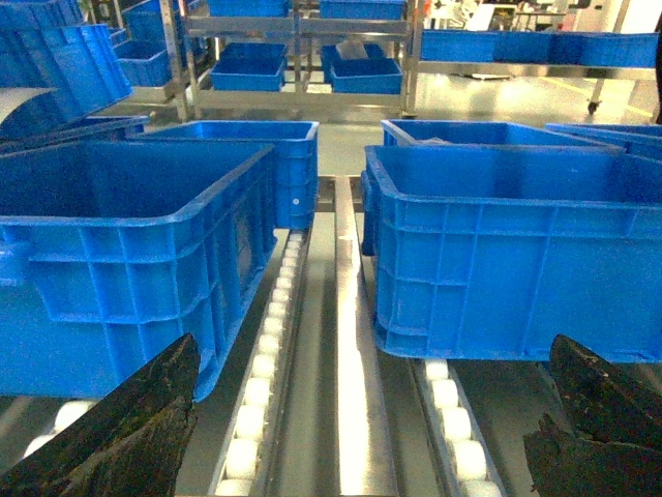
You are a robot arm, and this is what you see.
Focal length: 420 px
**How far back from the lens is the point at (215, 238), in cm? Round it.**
37 cm

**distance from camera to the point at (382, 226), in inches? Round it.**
15 in

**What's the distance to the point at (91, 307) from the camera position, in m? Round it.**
0.30 m

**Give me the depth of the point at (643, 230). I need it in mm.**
359 mm

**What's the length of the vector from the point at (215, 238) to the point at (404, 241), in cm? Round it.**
17 cm

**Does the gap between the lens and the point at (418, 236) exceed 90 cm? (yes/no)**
no

